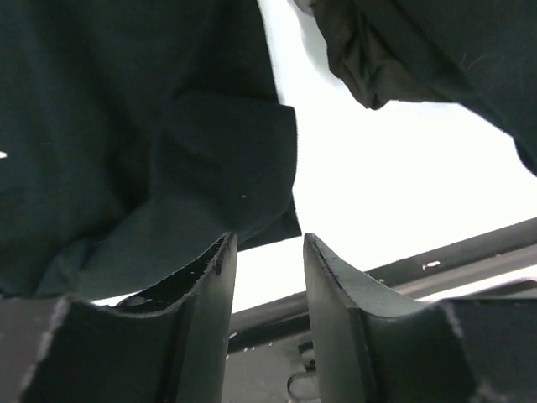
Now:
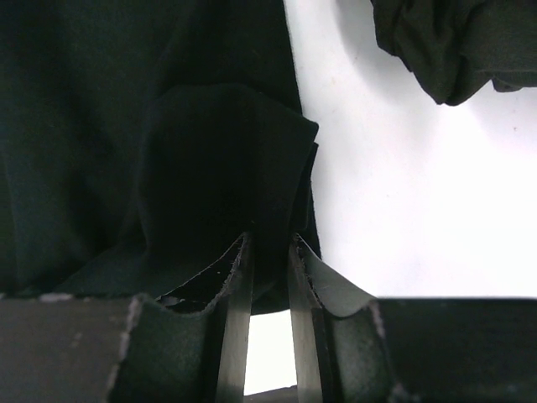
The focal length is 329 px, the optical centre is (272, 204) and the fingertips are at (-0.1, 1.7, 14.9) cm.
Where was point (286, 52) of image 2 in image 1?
[268, 64]
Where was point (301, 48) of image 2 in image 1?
[275, 52]
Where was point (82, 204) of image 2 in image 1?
[118, 177]
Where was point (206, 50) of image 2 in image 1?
[211, 63]
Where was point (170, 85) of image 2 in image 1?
[184, 89]
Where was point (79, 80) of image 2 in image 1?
[111, 83]
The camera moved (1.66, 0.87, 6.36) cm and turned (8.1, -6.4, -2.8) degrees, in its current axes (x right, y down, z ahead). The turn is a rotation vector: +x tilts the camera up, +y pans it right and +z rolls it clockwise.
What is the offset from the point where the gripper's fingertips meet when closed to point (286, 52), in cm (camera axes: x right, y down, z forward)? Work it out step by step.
In image 1: (268, 64)
Lens distortion: small
With the camera's turn undone = (268, 64) rotated by (-8.1, 6.4, 2.8) degrees = (310, 116)
Disparity in y = 116 − 52 = 64 px
Pixels from centre = 116 − 204 = -88 px
Depth = (focal length × move down − pixels from centre × move ahead) / disparity = (329 × 0.87 − (-88) × 6.36) / 64 = (286.23 − (-559.68)) / 64 = 845.91 / 64 = 13.2 cm
Right of the camera = (x − centre x) × depth / focal length = (286 − 272) × 13.2 / 329 = 0.6 cm
Down from the camera = (y − centre y) × depth / focal length = (52 − 204) × 13.2 / 329 = -6.1 cm
Offset = (right, down, depth) − fingertips = (0.6, -6.1, 13.2) − (-0.1, 1.7, 14.9) = (0.7, -7.8, -1.7) cm
Between the fingers? no
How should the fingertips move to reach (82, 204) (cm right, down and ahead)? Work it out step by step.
In image 1: (118, 177)
Lens distortion: small
With the camera's turn undone = (118, 177) rotated by (-8.1, 6.4, 2.8) degrees = (161, 218)
Disparity in x = 161 − 82 = 79 px
Pixels from centre = 161 − 272 = -111 px
Depth = (focal length × move right − pixels from centre × move ahead) / disparity = (329 × 1.66 − (-111) × 6.36) / 79 = (546.14 − (-705.96)) / 79 = 1252.1 / 79 = 15.8 cm
Right of the camera = (x − centre x) × depth / focal length = (82 − 272) × 15.8 / 329 = -9.1 cm
Down from the camera = (y − centre y) × depth / focal length = (204 − 204) × 15.8 / 329 = 0.0 cm
Offset = (right, down, depth) − fingertips = (-9.1, 0.0, 15.8) − (-0.1, 1.7, 14.9) = (-9.0, -1.7, 0.9) cm
Between the fingers? no
